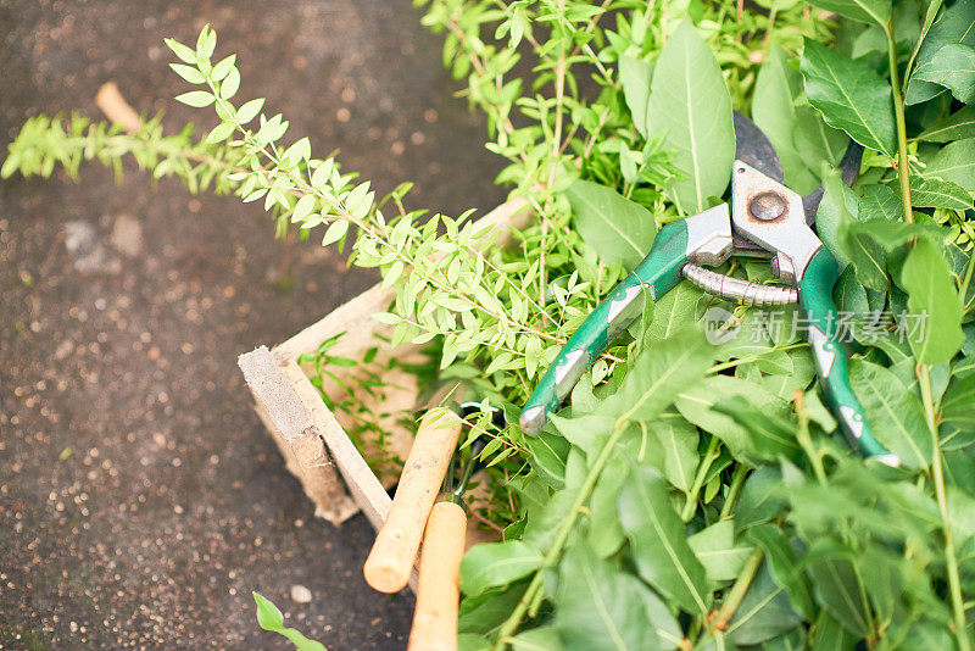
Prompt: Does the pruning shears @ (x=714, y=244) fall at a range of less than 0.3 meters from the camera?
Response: No.

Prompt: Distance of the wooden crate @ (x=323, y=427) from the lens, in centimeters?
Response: Close to 53.8 centimeters.

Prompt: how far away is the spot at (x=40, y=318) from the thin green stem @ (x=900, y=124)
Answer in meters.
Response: I'd say 0.562 meters.

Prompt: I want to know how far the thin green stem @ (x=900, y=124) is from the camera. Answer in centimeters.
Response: Somewhere near 51.2 centimeters.

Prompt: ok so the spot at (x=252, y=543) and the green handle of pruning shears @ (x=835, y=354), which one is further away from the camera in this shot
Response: Probably the spot at (x=252, y=543).

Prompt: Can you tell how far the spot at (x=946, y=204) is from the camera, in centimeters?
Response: 48.4 centimeters from the camera.

